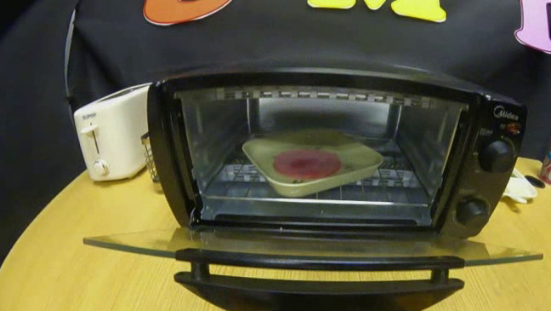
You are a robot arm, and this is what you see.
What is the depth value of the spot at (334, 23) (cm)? 56.1cm
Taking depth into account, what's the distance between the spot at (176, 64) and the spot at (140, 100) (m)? 0.234m
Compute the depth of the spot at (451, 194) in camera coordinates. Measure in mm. 207mm
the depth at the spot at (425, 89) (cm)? 17.9cm
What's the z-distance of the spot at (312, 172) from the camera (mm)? 294mm
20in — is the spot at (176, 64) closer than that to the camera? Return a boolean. false
